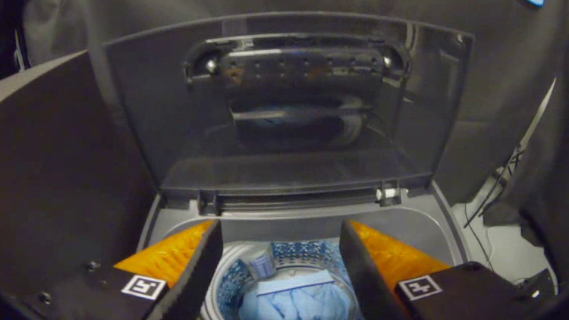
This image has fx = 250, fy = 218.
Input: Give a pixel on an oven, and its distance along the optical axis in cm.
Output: No oven visible.
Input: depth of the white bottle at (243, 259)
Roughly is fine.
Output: White bottle not found.
Input: Tell me: the spot at (249, 182) or the lid at (294, 103), which is nearer the camera?
Output: The lid at (294, 103).
